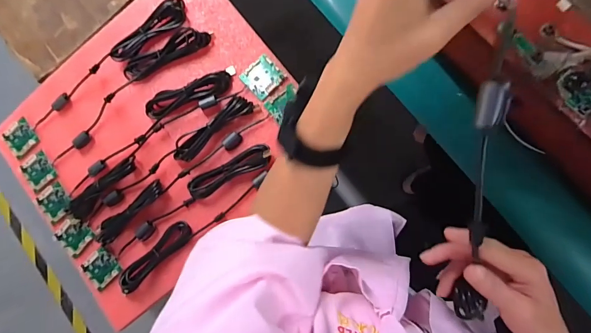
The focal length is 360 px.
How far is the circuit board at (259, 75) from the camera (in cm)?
58.9
